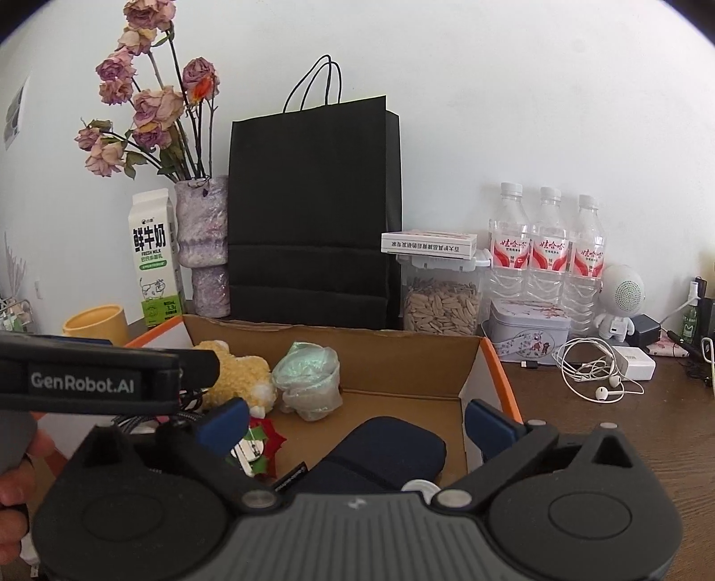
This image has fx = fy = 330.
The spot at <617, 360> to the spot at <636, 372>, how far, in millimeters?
33mm
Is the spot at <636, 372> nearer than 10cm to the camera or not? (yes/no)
no
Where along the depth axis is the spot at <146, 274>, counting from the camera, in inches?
18.6in
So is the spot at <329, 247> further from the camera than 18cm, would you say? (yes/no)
yes
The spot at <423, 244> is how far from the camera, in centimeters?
34.4cm
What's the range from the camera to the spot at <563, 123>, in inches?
14.6in
